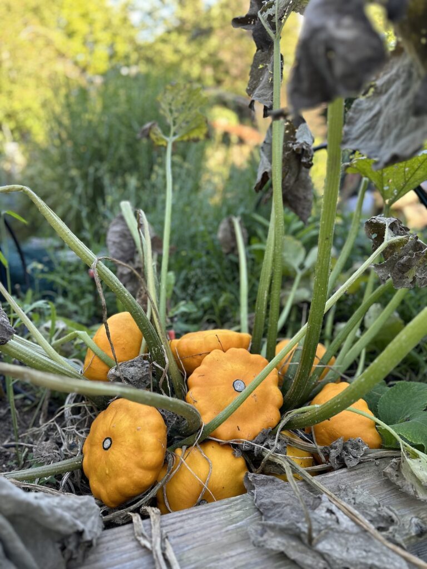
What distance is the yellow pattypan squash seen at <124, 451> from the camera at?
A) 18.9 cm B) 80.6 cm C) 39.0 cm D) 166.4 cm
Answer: B)
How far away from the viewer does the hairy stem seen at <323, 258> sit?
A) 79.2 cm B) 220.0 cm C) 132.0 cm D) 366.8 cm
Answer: A)
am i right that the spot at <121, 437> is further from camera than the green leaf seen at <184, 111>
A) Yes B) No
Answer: B)
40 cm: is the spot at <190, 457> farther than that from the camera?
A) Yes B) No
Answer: A)
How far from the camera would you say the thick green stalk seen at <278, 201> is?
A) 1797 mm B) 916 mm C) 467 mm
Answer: B)
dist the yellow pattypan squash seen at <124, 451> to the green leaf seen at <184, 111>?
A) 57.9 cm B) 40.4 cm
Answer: A)
